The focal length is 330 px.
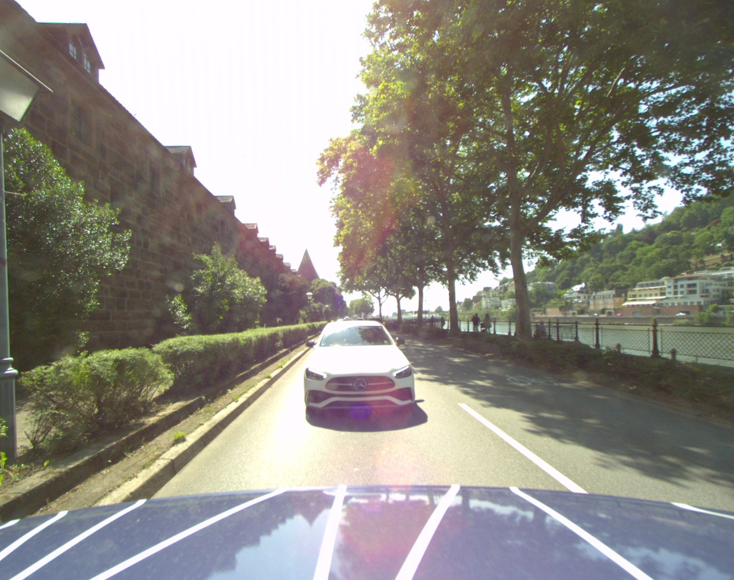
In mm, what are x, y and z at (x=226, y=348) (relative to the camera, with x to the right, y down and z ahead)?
(-2853, 1170, 6465)

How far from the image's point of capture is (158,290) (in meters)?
13.7

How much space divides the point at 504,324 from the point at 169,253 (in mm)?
24125

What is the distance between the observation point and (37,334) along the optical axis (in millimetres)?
6126

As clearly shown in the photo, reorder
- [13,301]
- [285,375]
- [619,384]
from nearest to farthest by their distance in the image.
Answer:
[13,301] < [619,384] < [285,375]

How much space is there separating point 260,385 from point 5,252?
521 cm

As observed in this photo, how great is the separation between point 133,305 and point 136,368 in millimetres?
10317

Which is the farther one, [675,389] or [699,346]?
[699,346]

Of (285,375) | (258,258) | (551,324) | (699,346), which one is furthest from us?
(258,258)

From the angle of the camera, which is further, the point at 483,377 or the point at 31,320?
the point at 483,377

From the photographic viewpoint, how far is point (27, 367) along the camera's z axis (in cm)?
608

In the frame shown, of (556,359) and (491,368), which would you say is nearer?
(556,359)

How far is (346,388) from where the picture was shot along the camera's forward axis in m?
5.33

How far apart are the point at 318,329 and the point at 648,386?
22369 mm

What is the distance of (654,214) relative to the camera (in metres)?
16.5

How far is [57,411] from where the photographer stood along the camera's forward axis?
297 cm

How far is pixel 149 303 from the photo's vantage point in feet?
42.6

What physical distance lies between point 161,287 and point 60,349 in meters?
5.74

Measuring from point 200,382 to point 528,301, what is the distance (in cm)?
1429

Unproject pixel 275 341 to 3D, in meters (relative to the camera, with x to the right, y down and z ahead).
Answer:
(-3.26, 1.82, 11.42)

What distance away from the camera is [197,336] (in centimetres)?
1294

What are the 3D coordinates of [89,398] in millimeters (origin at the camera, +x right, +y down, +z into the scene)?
(-3292, 1278, 3609)

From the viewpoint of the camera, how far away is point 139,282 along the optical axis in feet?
40.8
